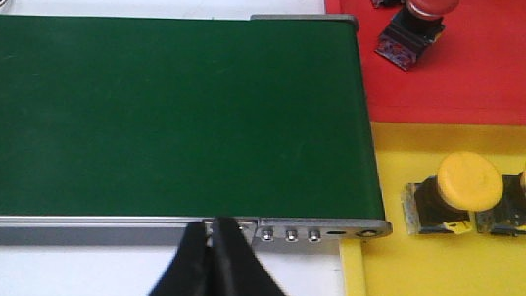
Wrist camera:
If something struck the red tray seen at (468,80) on its right as seen in the photo, would the red tray seen at (468,80) move toward the middle or the edge of the frame? the middle
After a pan to centre the red tray seen at (468,80) that goes twice as far as needed, on which side of centre does the red tray seen at (468,80) end up, right or left? left
